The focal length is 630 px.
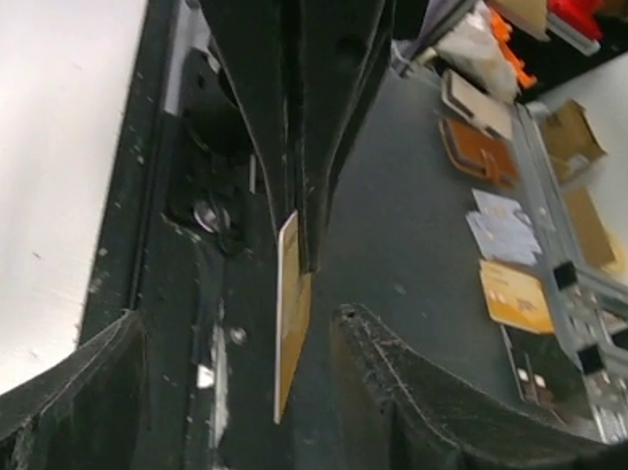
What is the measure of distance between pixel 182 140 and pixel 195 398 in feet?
0.711

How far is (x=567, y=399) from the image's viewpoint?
653mm

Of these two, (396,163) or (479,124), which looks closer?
(396,163)

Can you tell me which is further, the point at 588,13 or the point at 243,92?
the point at 588,13

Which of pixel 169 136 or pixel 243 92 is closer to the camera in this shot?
pixel 243 92

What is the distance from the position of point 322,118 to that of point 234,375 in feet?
0.982

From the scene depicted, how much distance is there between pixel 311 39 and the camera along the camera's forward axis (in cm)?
15.1

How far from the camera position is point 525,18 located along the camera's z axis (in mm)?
990

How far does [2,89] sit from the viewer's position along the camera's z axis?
1.438 ft

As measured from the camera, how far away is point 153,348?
16.04 inches

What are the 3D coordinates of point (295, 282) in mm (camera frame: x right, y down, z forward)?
(-6, 15, 200)

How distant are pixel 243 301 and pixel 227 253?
41 millimetres

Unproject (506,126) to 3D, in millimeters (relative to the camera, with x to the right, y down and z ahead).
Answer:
(260, -148, 879)

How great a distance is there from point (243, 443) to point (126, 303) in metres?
0.121

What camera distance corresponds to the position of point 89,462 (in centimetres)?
9.5

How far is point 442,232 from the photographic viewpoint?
686 millimetres

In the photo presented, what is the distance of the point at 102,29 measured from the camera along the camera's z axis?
534 mm
